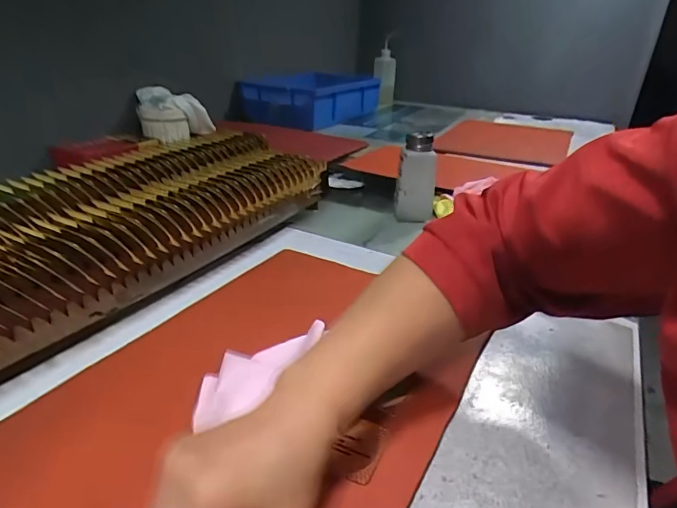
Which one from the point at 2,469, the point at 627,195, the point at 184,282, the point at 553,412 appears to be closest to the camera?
the point at 627,195

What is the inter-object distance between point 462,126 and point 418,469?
1.10m

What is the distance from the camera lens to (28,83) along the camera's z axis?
883 mm

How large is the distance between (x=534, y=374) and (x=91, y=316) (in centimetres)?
38.4

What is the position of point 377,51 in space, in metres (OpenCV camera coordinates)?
(0.137, -0.718, 1.622)

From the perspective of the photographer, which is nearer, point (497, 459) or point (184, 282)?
point (497, 459)

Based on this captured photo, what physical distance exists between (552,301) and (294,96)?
946mm

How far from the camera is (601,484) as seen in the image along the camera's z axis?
0.29 metres

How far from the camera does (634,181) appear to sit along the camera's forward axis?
235 mm

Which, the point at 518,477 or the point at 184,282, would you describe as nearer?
the point at 518,477

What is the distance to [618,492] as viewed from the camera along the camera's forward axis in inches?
11.28

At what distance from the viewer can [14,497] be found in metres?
0.26

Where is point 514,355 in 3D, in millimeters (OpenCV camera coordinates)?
(155, 89, 403)

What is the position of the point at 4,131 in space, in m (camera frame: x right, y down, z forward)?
(-0.686, -0.251, 0.940)

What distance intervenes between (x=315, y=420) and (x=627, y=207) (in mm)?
196

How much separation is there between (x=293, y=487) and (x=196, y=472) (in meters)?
0.05

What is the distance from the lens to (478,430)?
0.33 meters

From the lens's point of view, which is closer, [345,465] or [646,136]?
[646,136]

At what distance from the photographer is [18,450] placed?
0.29m

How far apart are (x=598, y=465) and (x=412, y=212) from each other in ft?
1.48

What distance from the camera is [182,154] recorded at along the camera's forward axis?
1.959 ft

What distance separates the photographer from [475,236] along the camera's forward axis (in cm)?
30.0

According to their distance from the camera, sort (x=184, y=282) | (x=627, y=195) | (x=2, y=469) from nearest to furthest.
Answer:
1. (x=627, y=195)
2. (x=2, y=469)
3. (x=184, y=282)
